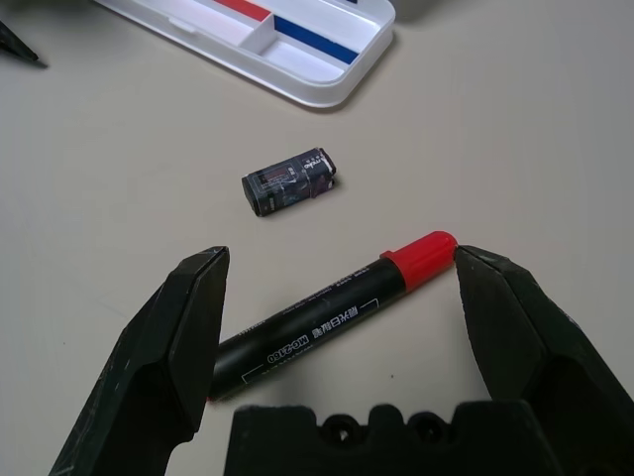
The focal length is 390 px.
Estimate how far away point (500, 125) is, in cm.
21.3
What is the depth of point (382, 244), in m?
0.185
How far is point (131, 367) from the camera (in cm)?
7.2
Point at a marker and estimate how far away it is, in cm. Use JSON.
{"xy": [340, 306], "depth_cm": 15.9}
